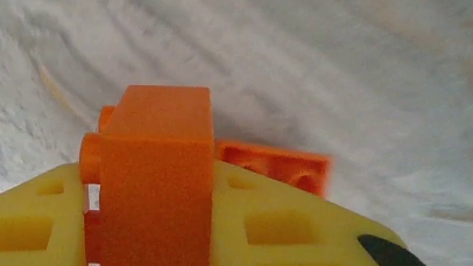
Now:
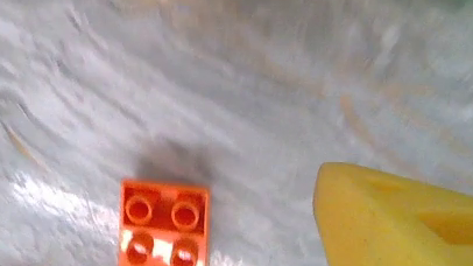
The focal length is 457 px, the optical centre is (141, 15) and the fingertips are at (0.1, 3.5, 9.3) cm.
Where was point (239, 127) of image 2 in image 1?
[345, 85]
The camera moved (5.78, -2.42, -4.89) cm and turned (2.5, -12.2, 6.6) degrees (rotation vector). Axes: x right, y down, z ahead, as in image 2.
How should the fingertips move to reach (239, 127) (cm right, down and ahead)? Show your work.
Same point in image 1: (345, 85)
Lens distortion: small
With the camera's turn undone = (345, 85) rotated by (-2.5, 12.2, -6.6) degrees = (487, 83)
Shift in x = 487 - 239 = 248 px
Pixels from centre = 487 - 141 = 346 px
Depth = (focal length × move right - pixels from centre × move ahead) / shift = (457 × 5.78 - 346 × (-4.89)) / 248 = (2641.46 - (-1691.94)) / 248 = 4333.4 / 248 = 17.5 cm
Right of the camera = (x - centre x) × depth / focal length = (239 - 141) × 17.5 / 457 = 3.8 cm
Down from the camera = (y - centre y) × depth / focal length = (127 - 15) × 17.5 / 457 = 4.3 cm
From the fingertips = (right, down, depth) - fingertips = (3.8, 4.3, 17.5) - (0.1, 3.5, 9.3) = (3.7, 0.8, 8.2) cm
Would closing now pinch that exact spot? no
